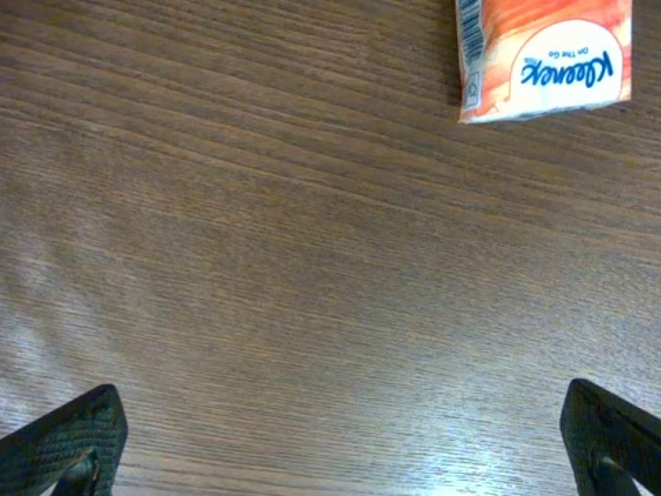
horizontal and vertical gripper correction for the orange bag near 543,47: 63mm right, 68mm up
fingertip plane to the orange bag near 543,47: 83mm
